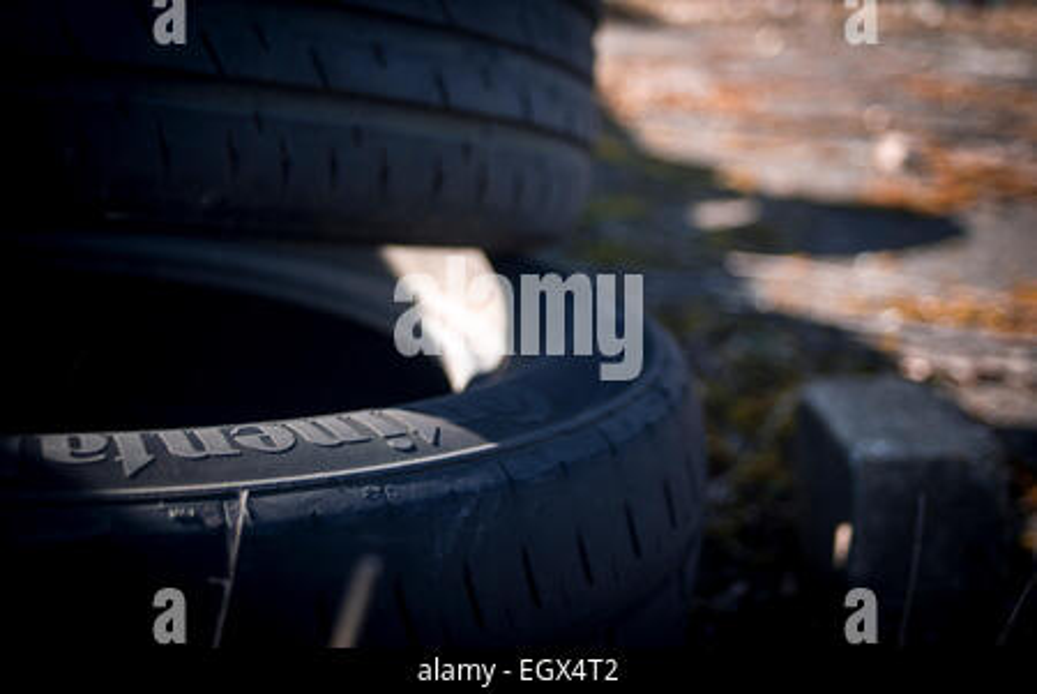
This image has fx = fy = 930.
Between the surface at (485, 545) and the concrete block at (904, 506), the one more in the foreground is the surface at (485, 545).
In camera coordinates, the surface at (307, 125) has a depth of 60.8 cm.
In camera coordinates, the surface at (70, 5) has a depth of 54.5 cm.
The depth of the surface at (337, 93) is 60.6 cm.
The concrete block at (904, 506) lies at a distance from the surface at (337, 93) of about 47.8 cm.
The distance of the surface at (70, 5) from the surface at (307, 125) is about 15.1 cm.
